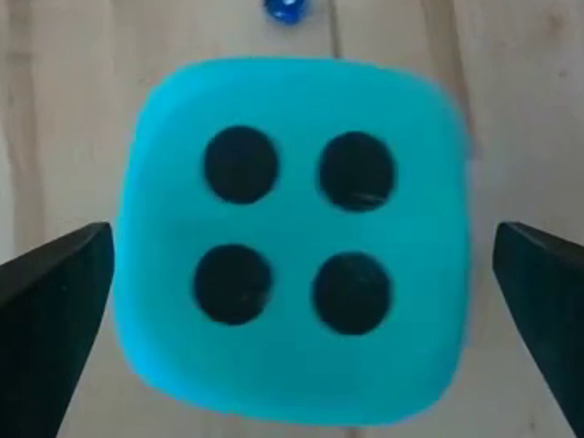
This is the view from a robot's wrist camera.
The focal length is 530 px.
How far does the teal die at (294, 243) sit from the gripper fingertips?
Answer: 0.6 centimetres
